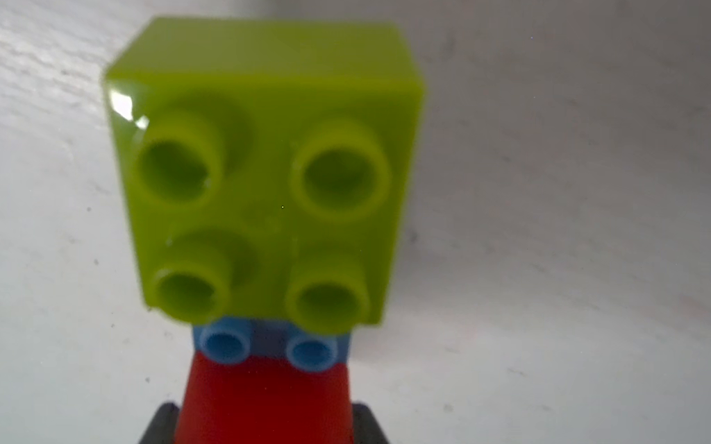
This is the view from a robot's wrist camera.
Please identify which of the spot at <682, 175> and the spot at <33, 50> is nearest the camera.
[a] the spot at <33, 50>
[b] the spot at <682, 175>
a
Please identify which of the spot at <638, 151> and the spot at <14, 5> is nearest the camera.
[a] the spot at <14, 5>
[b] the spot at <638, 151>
a
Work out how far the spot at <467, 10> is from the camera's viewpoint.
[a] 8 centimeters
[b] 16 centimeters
a
